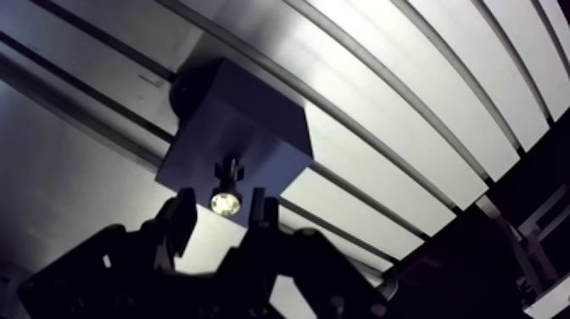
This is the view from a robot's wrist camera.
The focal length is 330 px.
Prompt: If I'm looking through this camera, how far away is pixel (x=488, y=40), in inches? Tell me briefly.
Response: I'd say 8 inches.

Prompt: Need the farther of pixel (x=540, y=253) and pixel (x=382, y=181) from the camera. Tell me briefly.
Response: Pixel (x=540, y=253).

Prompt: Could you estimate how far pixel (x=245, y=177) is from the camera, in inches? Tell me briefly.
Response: It's roughly 8 inches from the lens.

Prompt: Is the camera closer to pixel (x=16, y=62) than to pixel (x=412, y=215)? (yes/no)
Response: yes

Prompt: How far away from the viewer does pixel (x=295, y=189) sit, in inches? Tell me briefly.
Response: 12 inches.

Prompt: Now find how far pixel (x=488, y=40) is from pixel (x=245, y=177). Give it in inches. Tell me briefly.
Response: approx 9 inches

